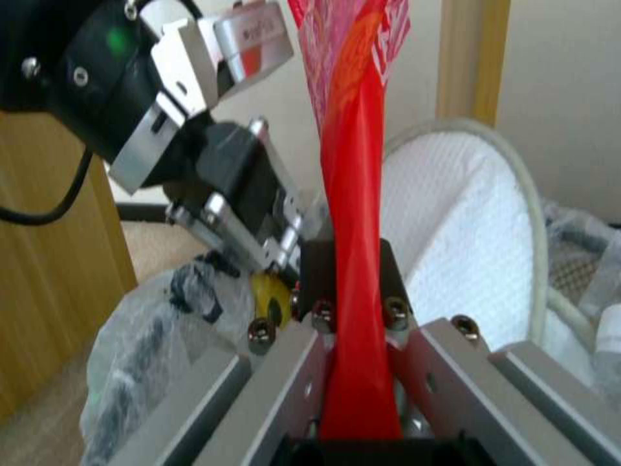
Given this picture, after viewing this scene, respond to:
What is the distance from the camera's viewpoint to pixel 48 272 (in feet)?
1.759

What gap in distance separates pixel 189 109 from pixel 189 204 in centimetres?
4.1

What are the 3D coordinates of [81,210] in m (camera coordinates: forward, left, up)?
(0.586, 0.442, 0.033)

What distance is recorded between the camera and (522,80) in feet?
1.985

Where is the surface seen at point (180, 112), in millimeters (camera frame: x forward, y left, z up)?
(129, 55, 37)

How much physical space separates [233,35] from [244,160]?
49mm

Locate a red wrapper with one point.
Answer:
[352, 213]

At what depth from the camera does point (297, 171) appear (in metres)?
0.797

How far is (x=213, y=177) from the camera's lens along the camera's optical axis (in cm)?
13.2

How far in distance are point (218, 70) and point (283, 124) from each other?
0.629 meters

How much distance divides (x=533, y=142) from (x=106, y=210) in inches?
35.05

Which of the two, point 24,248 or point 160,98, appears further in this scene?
point 24,248

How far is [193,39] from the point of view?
13.7 cm

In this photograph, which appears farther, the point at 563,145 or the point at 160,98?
the point at 563,145

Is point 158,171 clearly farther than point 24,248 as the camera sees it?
No

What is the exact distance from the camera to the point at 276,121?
765mm

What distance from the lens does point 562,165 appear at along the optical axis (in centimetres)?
65.0

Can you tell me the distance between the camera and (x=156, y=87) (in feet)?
0.416
